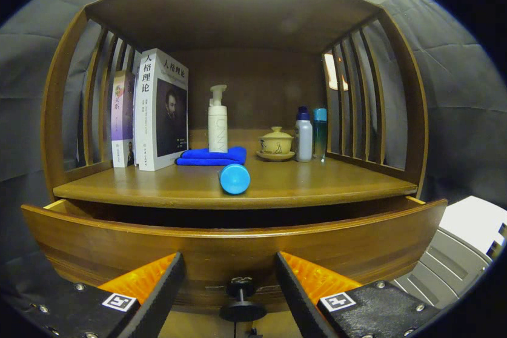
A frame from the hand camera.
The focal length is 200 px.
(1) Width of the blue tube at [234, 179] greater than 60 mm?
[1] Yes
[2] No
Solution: [2]
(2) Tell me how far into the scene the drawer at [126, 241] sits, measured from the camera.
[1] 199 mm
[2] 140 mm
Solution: [2]
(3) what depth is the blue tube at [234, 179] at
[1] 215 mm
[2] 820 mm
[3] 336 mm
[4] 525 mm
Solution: [1]
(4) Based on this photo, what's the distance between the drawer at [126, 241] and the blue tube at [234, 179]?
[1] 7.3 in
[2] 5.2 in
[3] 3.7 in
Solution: [2]
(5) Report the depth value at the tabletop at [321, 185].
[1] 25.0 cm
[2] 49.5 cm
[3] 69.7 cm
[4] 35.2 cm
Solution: [1]
